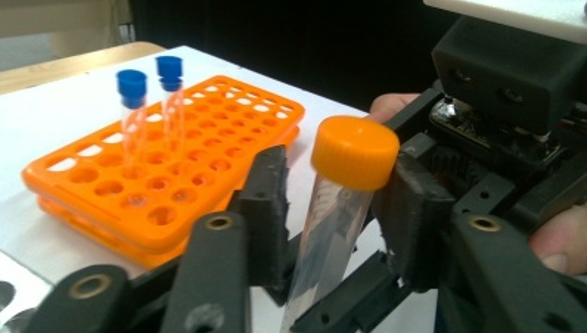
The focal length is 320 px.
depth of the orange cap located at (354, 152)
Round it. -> Around 8 cm.
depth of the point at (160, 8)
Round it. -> Around 133 cm.
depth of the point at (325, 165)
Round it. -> Around 9 cm.
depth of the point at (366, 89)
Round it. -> Around 108 cm.
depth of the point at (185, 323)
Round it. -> Around 5 cm.
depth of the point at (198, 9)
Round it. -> Around 129 cm.
